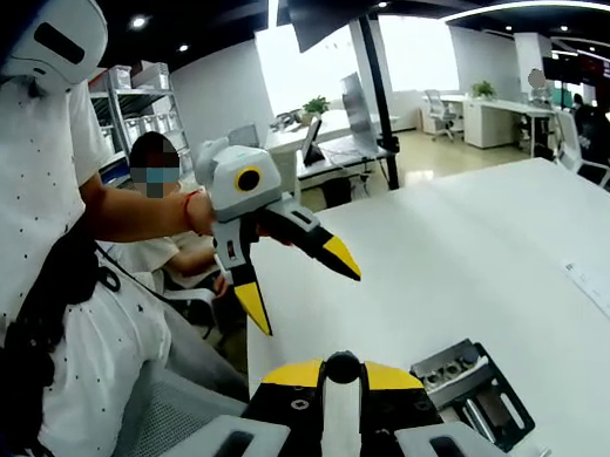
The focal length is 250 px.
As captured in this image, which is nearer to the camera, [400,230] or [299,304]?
[299,304]

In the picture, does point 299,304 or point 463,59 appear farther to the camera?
point 463,59

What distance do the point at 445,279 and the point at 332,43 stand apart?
4438 mm

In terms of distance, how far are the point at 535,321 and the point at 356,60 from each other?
14.673ft

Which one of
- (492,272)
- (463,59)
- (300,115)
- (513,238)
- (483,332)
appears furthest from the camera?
(463,59)

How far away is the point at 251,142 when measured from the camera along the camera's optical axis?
353.2 centimetres

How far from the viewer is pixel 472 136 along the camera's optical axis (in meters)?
2.991

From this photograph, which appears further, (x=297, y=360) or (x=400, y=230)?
(x=400, y=230)

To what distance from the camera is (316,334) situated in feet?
1.146

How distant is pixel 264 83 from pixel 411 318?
434.4cm

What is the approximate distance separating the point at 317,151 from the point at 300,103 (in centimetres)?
360.1

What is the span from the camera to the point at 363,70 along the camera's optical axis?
3.537m

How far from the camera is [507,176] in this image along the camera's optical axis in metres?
0.606

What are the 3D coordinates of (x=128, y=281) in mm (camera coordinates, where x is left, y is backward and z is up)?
(218, -242, -60)

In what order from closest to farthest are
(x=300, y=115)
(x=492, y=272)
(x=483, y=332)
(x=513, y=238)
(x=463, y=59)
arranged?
(x=483, y=332)
(x=492, y=272)
(x=513, y=238)
(x=300, y=115)
(x=463, y=59)

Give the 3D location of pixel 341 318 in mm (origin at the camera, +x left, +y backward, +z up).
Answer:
(-55, -363, -139)

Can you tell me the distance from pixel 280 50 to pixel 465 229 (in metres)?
4.321

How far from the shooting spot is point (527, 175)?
581mm

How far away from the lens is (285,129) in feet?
9.678

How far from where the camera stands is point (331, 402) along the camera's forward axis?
0.819 feet

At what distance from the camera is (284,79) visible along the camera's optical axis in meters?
3.675

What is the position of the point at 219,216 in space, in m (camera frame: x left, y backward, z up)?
(0.091, -0.253, 0.014)

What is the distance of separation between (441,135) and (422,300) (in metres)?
4.507
